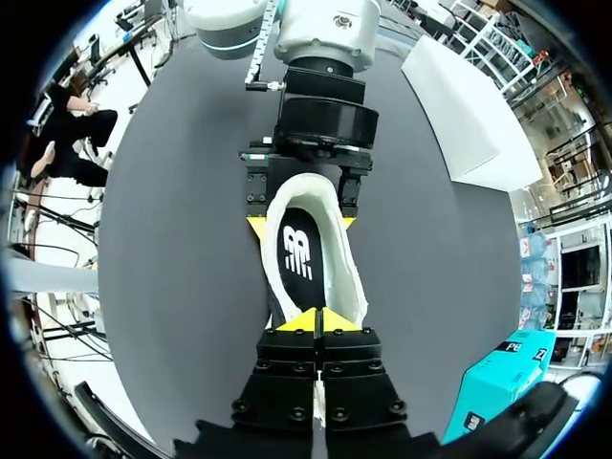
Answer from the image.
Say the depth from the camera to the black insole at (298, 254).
The z-distance from the camera to the black insole at (298, 254) is 21.4 centimetres.
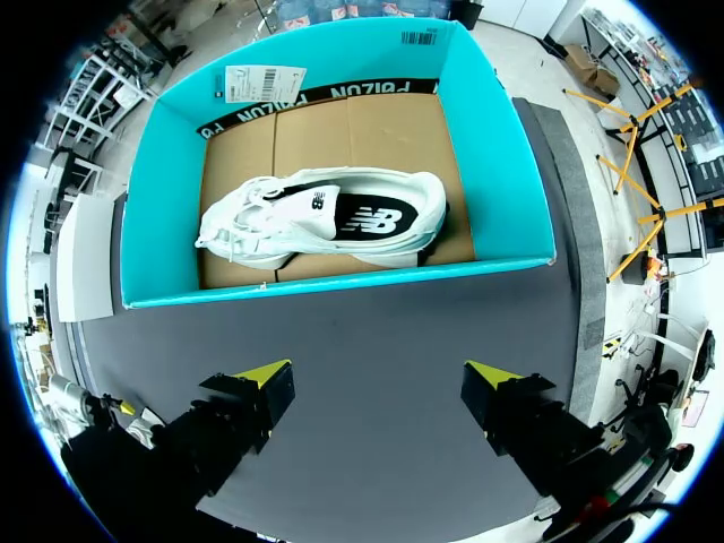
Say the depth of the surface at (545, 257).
The z-distance from the camera to the surface at (545, 257) is 13.5 centimetres.
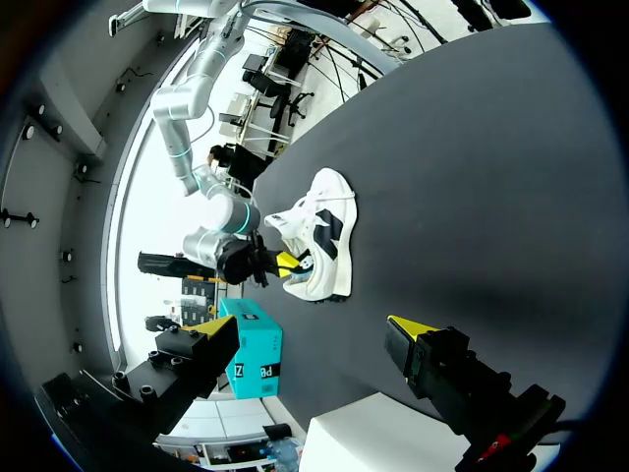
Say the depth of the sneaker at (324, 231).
The z-distance from the camera to the sneaker at (324, 231) is 38.4 centimetres.
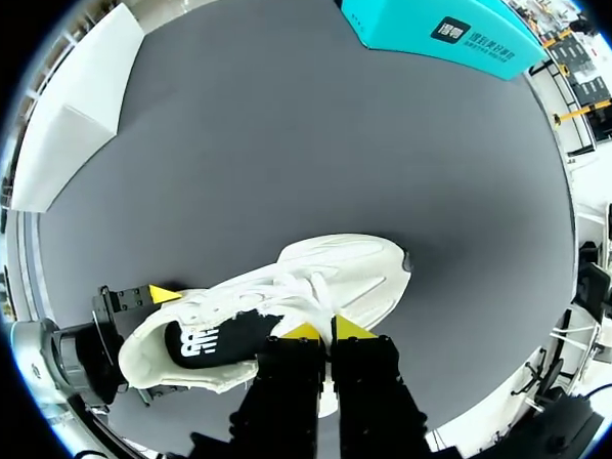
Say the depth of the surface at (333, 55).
The z-distance from the camera to the surface at (333, 55) is 22.8 centimetres.
